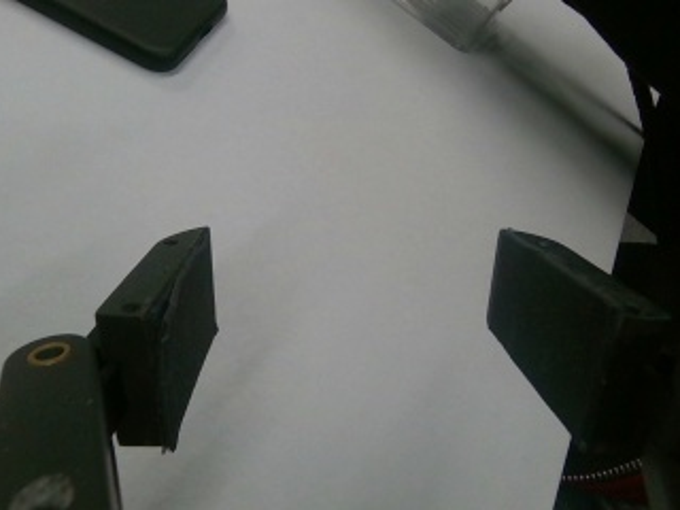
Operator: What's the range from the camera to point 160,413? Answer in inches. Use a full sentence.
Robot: The range from the camera to point 160,413 is 2.8 inches.
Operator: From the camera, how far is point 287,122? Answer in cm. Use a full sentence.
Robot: The distance between the lens and point 287,122 is 23.2 centimeters.
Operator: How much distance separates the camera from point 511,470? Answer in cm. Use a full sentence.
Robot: Point 511,470 is at a depth of 18.3 centimeters.
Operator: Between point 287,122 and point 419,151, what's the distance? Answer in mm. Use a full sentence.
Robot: The vector from point 287,122 to point 419,151 has a length of 79 millimeters.
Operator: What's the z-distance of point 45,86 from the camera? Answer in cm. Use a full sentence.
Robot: The z-distance from the camera to point 45,86 is 18.2 centimeters.
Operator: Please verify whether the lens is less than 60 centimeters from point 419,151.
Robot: yes
